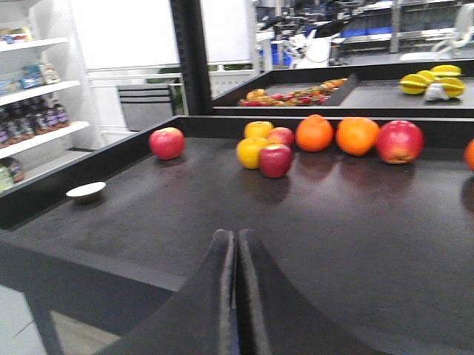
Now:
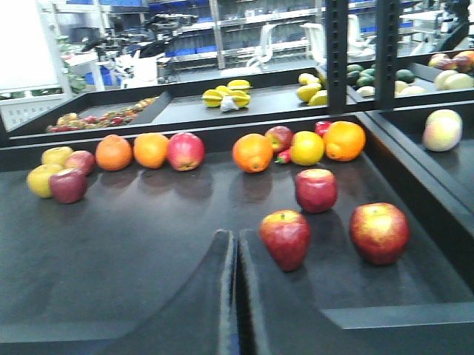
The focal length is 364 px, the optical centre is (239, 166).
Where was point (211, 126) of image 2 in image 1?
[422, 116]
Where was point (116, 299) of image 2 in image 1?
[349, 295]
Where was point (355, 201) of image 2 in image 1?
out of view
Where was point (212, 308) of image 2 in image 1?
on the gripper
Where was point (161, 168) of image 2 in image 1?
[363, 157]
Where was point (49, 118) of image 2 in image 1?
[242, 92]
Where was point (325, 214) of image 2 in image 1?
out of view
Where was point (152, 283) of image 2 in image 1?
[389, 289]
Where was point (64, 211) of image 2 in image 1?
[269, 185]
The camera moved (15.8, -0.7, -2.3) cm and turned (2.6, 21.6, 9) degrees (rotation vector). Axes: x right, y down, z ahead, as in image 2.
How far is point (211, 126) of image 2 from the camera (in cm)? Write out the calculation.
In image 1: (422, 116)
Lens distortion: small
With the camera's turn undone = (422, 116) rotated by (-2.6, -21.6, -9) degrees = (264, 122)
Disparity in x = 264 - 211 = 53 px
Pixels from centre = 264 - 239 = 25 px
Depth = (focal length * move right - pixels from centre * move ahead) / disparity = (364 * 15.8 - 25 * (-2.3)) / 53 = (5751.2 - (-57.5)) / 53 = 5808.7 / 53 = 109.6 cm
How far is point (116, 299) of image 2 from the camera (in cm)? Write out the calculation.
In image 1: (349, 295)
Lens distortion: small
With the camera's turn undone = (349, 295) rotated by (-2.6, -21.6, -9) degrees = (229, 299)
Disparity in x = 229 - 116 = 113 px
Pixels from centre = 229 - 239 = -10 px
Depth = (focal length * move right - pixels from centre * move ahead) / disparity = (364 * 15.8 - (-10) * (-2.3)) / 113 = (5751.2 - 23) / 113 = 5728.2 / 113 = 50.7 cm
